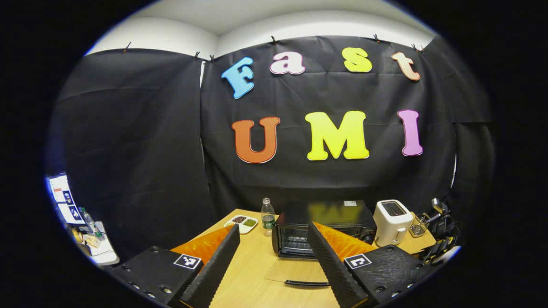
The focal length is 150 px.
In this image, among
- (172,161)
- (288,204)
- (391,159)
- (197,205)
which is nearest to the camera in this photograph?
(288,204)

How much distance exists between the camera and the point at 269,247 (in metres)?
0.493

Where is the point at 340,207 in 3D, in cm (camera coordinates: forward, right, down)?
(46.3, 23.2, 21.3)

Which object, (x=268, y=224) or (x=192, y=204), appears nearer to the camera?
(x=268, y=224)

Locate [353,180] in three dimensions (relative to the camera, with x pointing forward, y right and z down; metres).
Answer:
(0.694, 0.411, 0.155)

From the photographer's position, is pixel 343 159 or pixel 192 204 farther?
pixel 192 204

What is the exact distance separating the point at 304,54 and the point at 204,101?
2.491ft

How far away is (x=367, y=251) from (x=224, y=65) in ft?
4.172

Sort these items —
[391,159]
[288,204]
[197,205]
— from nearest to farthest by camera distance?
[288,204] < [391,159] < [197,205]

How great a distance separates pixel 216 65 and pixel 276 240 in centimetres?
131.4

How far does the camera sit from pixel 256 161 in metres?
0.864

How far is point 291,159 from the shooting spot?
804 mm

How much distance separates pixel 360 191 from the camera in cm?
67.8

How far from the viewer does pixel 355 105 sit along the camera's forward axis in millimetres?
701

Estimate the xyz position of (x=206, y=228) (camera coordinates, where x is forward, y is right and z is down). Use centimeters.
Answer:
(87.7, -48.5, 59.4)

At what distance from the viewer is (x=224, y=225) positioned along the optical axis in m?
0.651

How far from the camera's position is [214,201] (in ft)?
3.179

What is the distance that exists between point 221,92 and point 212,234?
1.048m

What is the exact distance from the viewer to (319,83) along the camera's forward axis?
0.750m

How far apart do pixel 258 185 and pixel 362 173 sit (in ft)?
1.925

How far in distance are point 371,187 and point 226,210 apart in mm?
937

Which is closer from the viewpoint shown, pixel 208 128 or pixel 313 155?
pixel 313 155

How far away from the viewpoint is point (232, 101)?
92.0 cm
